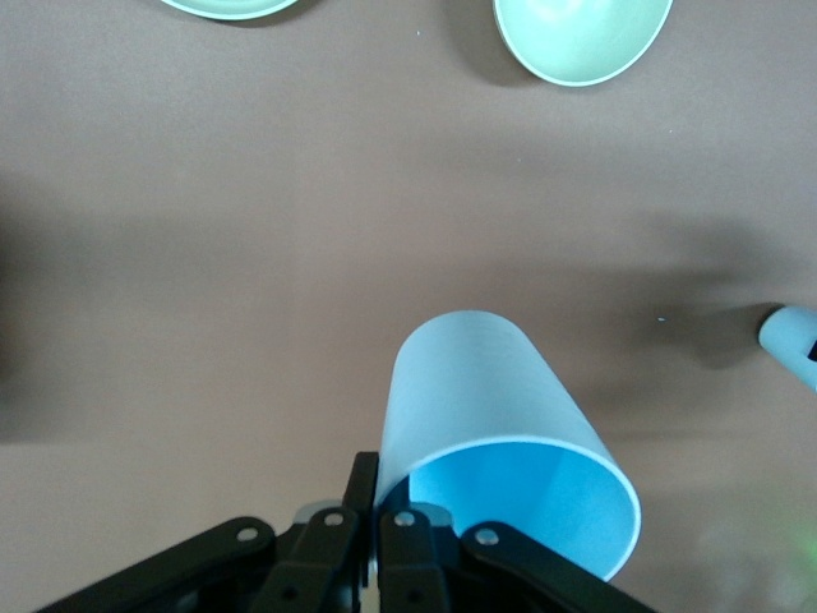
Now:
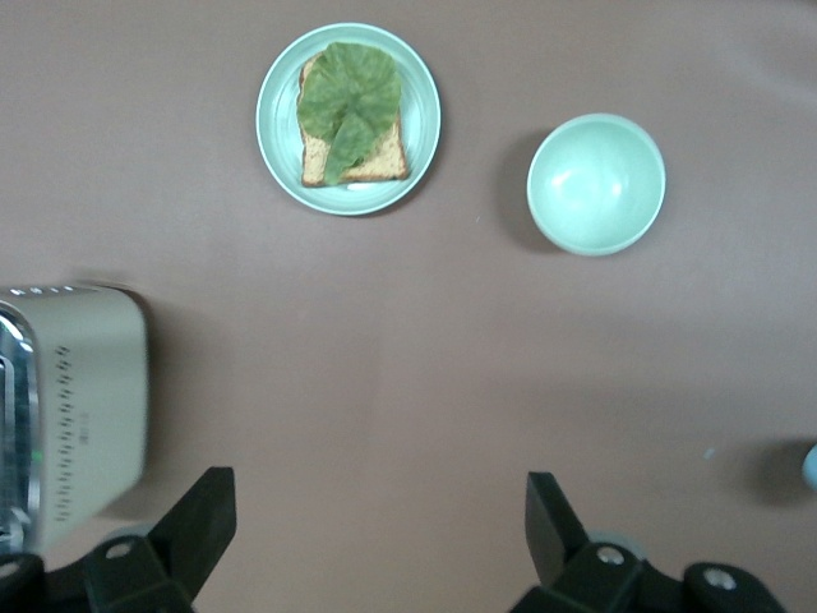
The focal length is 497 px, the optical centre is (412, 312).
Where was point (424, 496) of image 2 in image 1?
[359, 386]
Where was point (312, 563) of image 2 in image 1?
[235, 465]
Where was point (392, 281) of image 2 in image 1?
[303, 125]
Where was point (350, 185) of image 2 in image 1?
out of view
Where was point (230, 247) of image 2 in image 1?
[47, 70]
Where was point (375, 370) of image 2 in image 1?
[290, 246]
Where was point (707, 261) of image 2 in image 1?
[698, 98]
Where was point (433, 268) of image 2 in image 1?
[359, 106]
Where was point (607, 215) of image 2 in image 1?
[590, 30]
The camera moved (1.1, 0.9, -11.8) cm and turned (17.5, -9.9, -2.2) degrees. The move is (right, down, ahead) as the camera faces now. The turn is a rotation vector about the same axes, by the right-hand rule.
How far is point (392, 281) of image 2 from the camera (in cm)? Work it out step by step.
Match in image 1: (303, 125)
Lens distortion: small
With the camera's turn undone = (303, 125) rotated by (-17.5, 9.9, 2.2) degrees = (399, 285)
Shift in x = 399 - 392 = 7 px, too small to triangulate
Estimated depth ≈ 56.6 cm
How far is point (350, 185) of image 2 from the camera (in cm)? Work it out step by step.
Match in image 1: out of view, so can't triangulate
Estimated depth ≈ 54.7 cm
